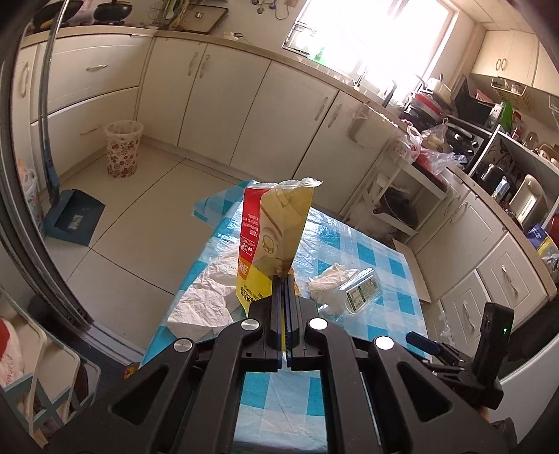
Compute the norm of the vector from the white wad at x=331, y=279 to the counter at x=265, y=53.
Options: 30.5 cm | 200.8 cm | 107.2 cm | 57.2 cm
107.2 cm
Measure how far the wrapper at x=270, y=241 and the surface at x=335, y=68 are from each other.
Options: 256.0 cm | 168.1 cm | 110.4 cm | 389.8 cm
168.1 cm
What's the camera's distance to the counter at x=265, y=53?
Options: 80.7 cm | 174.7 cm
80.7 cm
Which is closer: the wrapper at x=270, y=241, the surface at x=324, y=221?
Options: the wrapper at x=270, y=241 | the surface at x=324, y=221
the wrapper at x=270, y=241
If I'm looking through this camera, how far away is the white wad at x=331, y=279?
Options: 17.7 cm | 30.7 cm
30.7 cm
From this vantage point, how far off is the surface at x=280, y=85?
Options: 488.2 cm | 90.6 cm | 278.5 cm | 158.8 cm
90.6 cm
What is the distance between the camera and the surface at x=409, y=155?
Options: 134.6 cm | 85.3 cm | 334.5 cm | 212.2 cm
85.3 cm
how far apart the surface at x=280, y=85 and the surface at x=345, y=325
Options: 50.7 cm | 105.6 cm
105.6 cm
